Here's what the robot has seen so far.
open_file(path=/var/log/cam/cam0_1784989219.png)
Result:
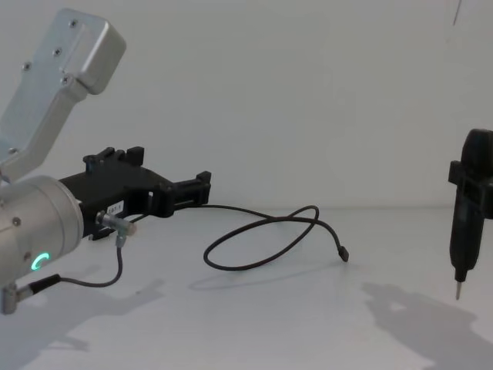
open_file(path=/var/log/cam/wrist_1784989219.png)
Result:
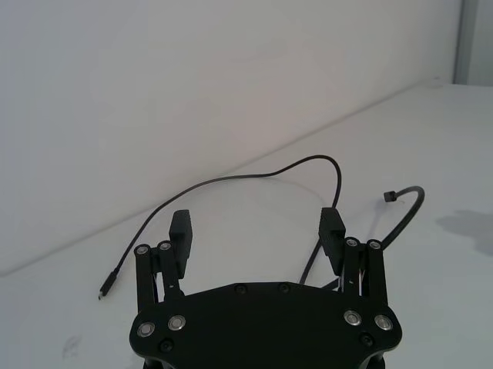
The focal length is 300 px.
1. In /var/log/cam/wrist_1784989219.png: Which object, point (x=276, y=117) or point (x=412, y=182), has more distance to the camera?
point (x=276, y=117)
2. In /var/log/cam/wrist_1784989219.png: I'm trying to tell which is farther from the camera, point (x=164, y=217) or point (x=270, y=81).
point (x=270, y=81)
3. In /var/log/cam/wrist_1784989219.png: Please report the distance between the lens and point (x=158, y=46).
40.4 centimeters
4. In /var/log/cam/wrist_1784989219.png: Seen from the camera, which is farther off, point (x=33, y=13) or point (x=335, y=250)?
point (x=33, y=13)
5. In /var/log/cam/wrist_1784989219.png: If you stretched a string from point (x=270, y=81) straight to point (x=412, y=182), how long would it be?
28.7 centimeters
